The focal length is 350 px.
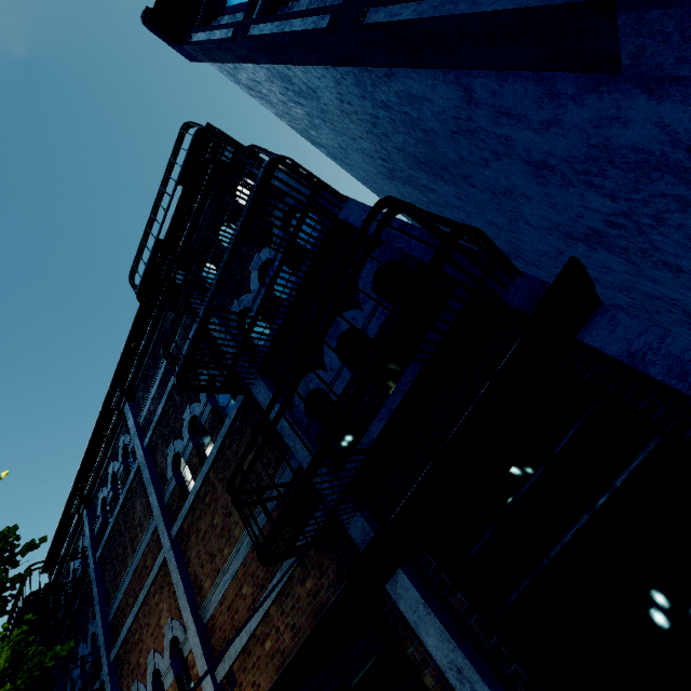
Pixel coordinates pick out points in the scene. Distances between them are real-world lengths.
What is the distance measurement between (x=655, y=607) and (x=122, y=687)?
33.2 ft

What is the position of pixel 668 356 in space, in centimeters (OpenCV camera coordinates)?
(222, 8, 237)

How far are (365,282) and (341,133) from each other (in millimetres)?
5181

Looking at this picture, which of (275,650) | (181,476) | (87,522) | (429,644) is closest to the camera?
(429,644)

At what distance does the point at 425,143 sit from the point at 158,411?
25.9 feet

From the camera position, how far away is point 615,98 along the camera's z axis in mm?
2770

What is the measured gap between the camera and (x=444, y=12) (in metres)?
2.93

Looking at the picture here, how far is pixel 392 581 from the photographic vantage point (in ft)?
11.4

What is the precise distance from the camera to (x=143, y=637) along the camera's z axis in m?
7.11

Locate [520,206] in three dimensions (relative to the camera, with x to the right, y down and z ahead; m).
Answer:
(3.13, -2.47, 6.16)

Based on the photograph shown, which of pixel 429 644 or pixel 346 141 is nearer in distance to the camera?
pixel 429 644

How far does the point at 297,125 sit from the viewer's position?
9.38 metres

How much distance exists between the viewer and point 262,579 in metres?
4.98

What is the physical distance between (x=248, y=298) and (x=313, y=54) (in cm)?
374

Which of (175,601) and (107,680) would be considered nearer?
(175,601)

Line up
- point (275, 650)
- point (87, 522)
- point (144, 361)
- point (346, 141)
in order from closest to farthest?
point (275, 650), point (346, 141), point (144, 361), point (87, 522)

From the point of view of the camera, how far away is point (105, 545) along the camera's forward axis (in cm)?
920

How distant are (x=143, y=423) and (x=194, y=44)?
8.62m

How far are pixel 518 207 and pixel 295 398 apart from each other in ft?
17.1

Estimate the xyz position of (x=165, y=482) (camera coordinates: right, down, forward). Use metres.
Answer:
(-3.89, 2.96, 7.48)

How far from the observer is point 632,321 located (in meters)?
2.53

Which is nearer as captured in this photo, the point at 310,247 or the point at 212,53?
the point at 310,247

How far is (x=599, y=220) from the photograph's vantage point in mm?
5000
